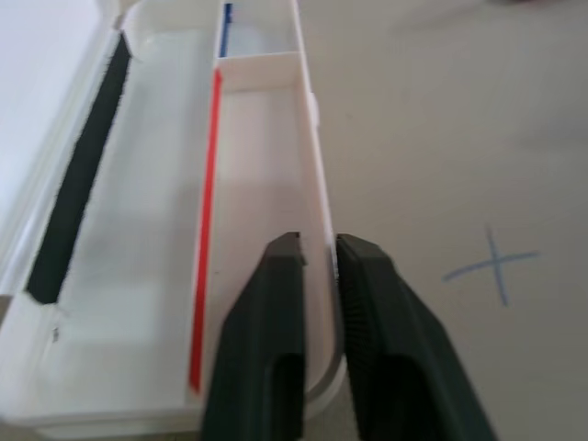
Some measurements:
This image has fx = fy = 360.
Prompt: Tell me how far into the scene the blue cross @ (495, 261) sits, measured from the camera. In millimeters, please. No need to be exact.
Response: 131 mm

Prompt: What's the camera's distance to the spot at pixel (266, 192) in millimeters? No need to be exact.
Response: 141 mm

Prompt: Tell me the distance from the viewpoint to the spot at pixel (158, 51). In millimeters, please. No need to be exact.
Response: 200 mm

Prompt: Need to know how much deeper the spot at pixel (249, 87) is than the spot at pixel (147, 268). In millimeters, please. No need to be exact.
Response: 44 mm

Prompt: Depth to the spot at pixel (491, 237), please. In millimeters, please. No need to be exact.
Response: 136 mm

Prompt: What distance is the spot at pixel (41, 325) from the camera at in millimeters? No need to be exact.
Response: 120 mm

